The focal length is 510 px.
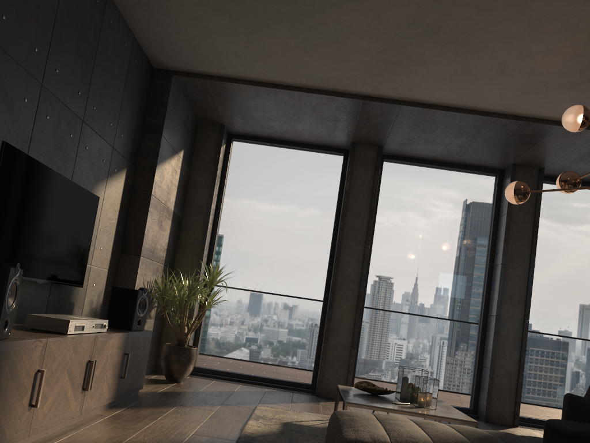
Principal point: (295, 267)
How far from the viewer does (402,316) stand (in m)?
6.15

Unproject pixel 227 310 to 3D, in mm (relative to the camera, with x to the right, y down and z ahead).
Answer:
(-826, 510, 6206)

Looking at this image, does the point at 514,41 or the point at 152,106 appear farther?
the point at 152,106

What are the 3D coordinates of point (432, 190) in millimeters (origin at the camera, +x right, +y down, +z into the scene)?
(1701, -966, 6297)

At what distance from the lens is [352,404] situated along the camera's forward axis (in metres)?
3.55

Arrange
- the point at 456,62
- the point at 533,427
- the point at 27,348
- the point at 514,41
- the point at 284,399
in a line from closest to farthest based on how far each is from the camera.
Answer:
the point at 27,348 < the point at 514,41 < the point at 456,62 < the point at 284,399 < the point at 533,427

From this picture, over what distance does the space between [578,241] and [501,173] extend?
124 centimetres

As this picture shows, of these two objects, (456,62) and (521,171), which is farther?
(521,171)

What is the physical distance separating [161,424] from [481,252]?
14.4 ft

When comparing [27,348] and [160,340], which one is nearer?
[27,348]

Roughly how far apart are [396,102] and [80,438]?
3933 millimetres

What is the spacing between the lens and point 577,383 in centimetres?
602

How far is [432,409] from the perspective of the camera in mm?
3781

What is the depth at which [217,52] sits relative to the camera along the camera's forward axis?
4.50m

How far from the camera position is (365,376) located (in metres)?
6.09

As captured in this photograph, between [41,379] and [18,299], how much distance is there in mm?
896

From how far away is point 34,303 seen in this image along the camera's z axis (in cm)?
344

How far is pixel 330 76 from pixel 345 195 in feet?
5.43

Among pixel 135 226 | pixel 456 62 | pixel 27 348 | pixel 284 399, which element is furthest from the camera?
pixel 284 399

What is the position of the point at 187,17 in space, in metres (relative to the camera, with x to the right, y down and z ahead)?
(-0.85, -1.98, 4.03)

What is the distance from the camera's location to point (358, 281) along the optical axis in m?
5.93

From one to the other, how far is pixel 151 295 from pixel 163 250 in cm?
57

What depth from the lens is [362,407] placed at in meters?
3.54
